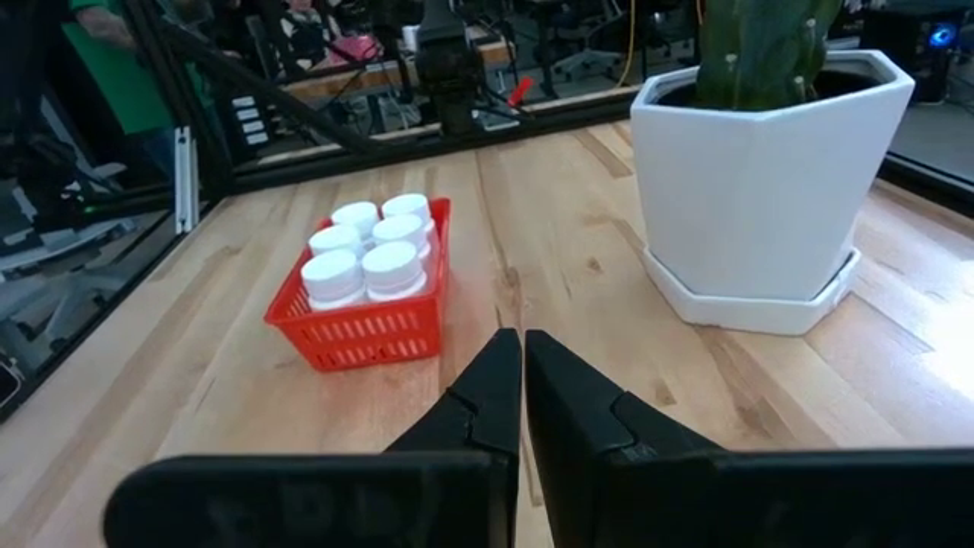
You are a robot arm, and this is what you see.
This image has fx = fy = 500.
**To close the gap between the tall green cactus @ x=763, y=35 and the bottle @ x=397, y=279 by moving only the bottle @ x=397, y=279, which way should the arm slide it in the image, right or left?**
right

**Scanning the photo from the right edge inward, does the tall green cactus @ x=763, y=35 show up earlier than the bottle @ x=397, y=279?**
yes

